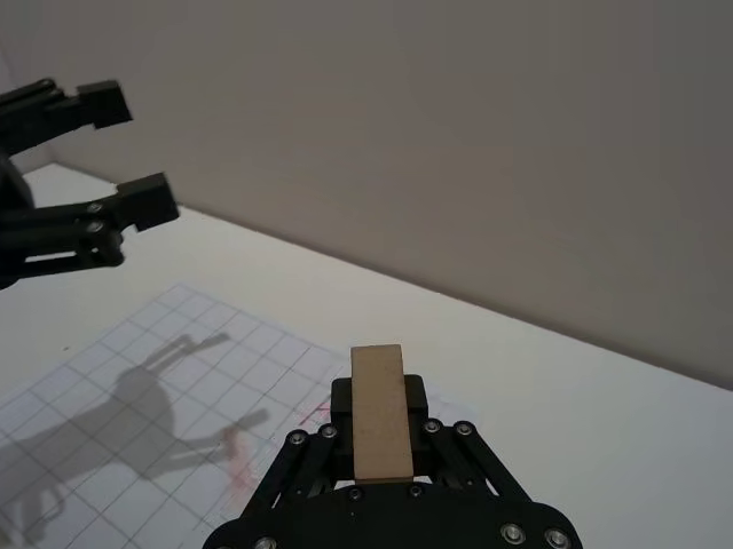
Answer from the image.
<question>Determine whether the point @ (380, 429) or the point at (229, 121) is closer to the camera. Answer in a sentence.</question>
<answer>In this photo, of the point @ (380, 429) and the point at (229, 121), the one closer to the camera is the point @ (380, 429).</answer>
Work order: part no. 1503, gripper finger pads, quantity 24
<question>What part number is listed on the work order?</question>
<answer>The part number listed is 1503.</answer>
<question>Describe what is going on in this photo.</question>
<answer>A black gripper at the bottom of the view is holding a plain tan block over a white table. Another black gripper, with its jaws open, reaches in from the left. Below them lies a sheet of paper with a grid and some reddish marks, with a shadow falling across it, and a plain wall stands behind.</answer>
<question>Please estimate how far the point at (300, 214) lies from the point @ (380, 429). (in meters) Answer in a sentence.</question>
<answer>Taking depth into account, the point at (300, 214) and the point @ (380, 429) are 0.342 m apart.</answer>
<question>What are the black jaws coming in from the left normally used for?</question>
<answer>They are normally used for grasping and moving objects.</answer>
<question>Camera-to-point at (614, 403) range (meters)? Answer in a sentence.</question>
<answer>From where the picture was taken, the point at (614, 403) is about 0.323 m away.</answer>
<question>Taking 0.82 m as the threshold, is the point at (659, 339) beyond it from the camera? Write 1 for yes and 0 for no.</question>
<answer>0</answer>
